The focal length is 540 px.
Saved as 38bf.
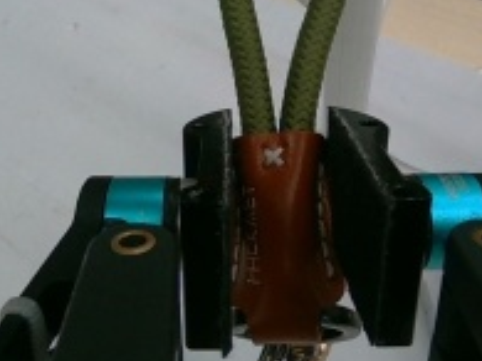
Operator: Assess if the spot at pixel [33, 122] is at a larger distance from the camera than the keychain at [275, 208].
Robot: yes
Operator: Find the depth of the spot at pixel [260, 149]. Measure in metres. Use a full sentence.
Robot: The z-distance from the camera to the spot at pixel [260, 149] is 0.091 metres.
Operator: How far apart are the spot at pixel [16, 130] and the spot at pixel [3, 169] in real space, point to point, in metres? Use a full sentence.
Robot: Between the spot at pixel [16, 130] and the spot at pixel [3, 169], the distance is 0.030 metres.
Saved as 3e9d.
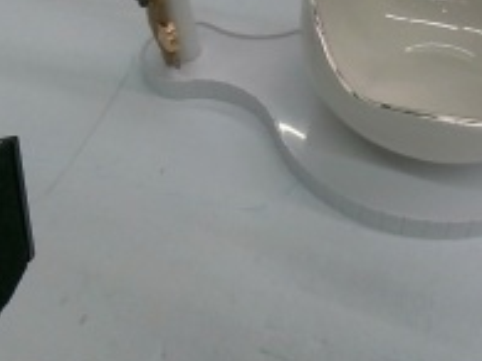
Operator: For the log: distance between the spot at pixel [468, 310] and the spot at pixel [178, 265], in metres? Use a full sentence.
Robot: Measured point to point, the spot at pixel [468, 310] and the spot at pixel [178, 265] are 0.131 metres apart.
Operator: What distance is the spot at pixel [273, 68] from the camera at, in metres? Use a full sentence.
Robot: From the lens, the spot at pixel [273, 68] is about 0.315 metres away.
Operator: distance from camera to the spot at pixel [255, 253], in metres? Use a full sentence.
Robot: The range from the camera to the spot at pixel [255, 253] is 0.265 metres.
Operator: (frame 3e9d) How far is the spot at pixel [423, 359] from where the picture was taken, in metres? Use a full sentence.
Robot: The spot at pixel [423, 359] lies at roughly 0.229 metres from the camera.
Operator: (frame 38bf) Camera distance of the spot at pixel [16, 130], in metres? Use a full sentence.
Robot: The spot at pixel [16, 130] lies at roughly 0.353 metres from the camera.
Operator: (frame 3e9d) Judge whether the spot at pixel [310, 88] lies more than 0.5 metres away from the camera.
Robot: no
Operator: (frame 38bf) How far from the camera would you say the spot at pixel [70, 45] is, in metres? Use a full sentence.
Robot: The depth of the spot at pixel [70, 45] is 0.382 metres.
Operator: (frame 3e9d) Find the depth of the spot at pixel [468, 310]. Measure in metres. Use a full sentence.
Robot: The z-distance from the camera to the spot at pixel [468, 310] is 0.239 metres.
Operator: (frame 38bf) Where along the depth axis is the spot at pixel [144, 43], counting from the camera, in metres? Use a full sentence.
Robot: From where the picture was taken, the spot at pixel [144, 43] is about 0.375 metres away.
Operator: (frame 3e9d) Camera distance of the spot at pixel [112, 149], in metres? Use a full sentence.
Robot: The camera is separated from the spot at pixel [112, 149] by 0.310 metres.
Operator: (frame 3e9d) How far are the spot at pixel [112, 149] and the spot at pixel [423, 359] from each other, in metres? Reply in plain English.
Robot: Straight-line distance, the spot at pixel [112, 149] to the spot at pixel [423, 359]: 0.193 metres.
